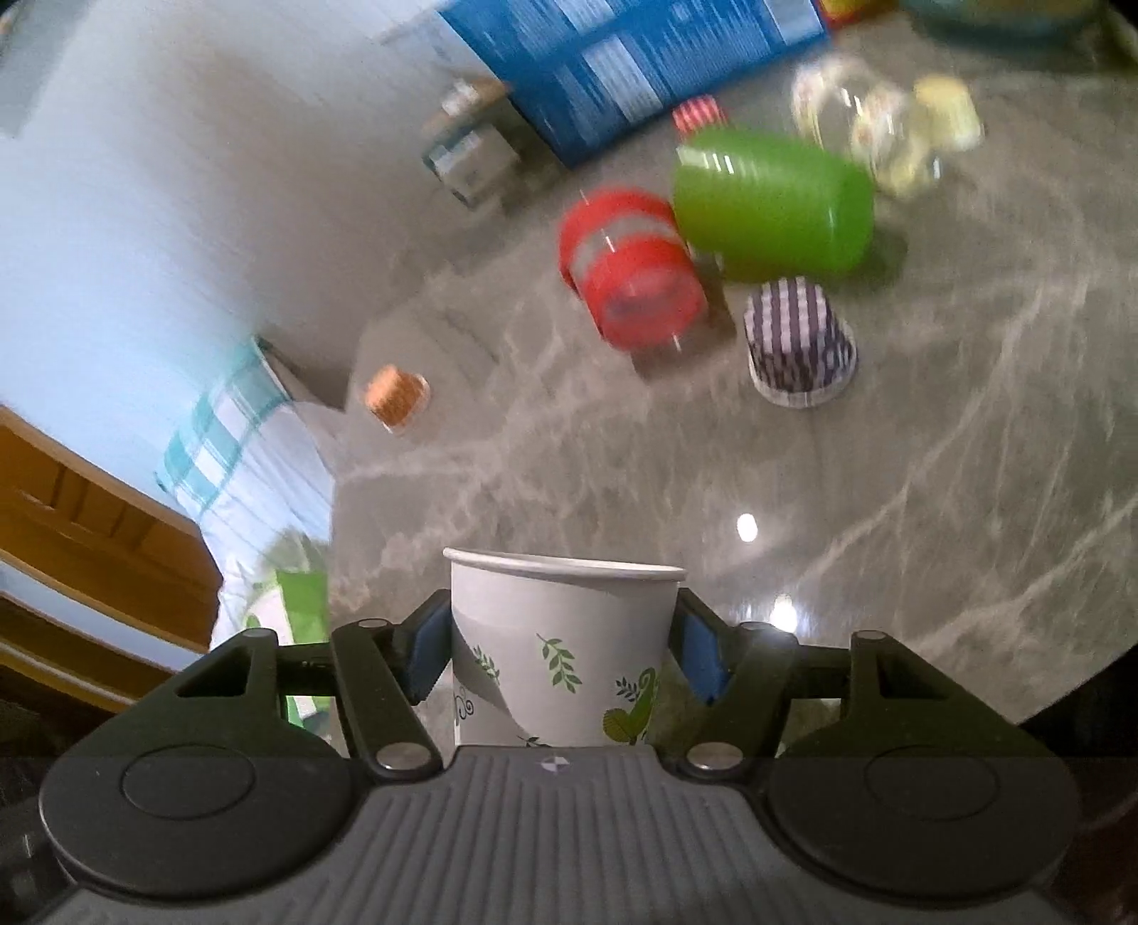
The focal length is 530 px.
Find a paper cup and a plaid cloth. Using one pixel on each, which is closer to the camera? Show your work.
Paper cup: at (559, 650), depth ≈ 10.4 cm
Plaid cloth: at (203, 454), depth ≈ 80.9 cm
Depths: 10.4 < 80.9
Closer: paper cup
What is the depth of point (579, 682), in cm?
10.5
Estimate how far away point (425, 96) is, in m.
0.55
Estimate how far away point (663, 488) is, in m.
0.23
